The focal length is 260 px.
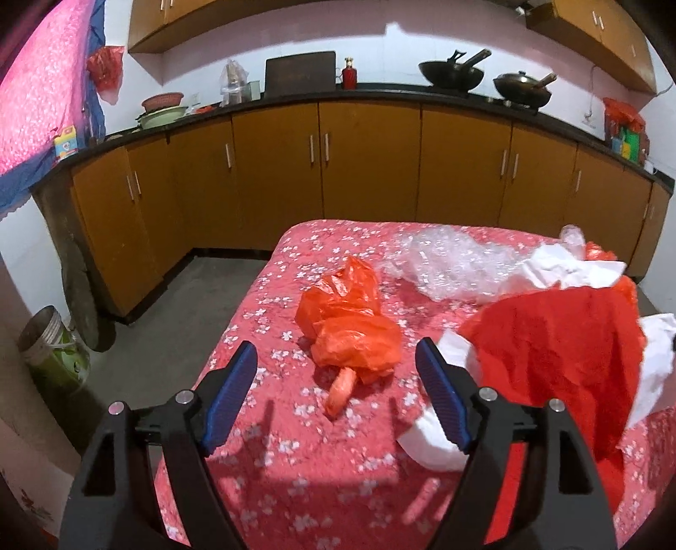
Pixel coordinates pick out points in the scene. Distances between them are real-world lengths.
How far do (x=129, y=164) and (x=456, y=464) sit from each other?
1.30 meters

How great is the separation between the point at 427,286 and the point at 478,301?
0.07 meters

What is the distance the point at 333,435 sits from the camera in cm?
14.1

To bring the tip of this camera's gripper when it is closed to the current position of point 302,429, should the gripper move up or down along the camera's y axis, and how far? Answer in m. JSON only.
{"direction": "down", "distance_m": 0.065}

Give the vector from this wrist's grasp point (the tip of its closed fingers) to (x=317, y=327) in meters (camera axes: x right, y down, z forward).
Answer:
(-0.012, -0.001, 0.036)

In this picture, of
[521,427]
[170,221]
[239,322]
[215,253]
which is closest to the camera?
[521,427]

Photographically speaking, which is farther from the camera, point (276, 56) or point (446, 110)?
point (276, 56)

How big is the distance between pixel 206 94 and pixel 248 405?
75.10 inches

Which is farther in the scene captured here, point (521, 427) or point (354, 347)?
point (354, 347)

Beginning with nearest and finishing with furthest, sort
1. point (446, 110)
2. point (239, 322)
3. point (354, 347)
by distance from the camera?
1. point (354, 347)
2. point (239, 322)
3. point (446, 110)

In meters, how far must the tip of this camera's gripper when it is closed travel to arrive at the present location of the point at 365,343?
0.02

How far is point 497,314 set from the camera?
0.519ft

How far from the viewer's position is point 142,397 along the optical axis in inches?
25.14

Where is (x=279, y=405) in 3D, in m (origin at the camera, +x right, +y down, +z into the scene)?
(-0.040, 0.090, 0.160)

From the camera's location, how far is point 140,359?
2.529 feet

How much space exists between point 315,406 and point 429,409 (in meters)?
0.08

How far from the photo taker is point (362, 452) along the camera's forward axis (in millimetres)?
131

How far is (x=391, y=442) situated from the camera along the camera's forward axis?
13.5cm

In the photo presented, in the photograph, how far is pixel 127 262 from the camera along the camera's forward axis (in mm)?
871

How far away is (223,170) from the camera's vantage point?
102.5cm

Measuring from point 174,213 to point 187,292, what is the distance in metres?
0.41

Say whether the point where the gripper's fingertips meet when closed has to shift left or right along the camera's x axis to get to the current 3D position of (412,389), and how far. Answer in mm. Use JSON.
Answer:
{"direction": "right", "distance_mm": 54}

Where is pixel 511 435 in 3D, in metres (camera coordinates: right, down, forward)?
(0.049, 0.045, 0.050)

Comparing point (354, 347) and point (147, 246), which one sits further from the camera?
point (147, 246)

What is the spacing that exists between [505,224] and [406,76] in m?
0.96

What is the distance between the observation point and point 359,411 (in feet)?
0.51

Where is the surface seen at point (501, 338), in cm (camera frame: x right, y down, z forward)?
(11.0, 4.3, 14.6)
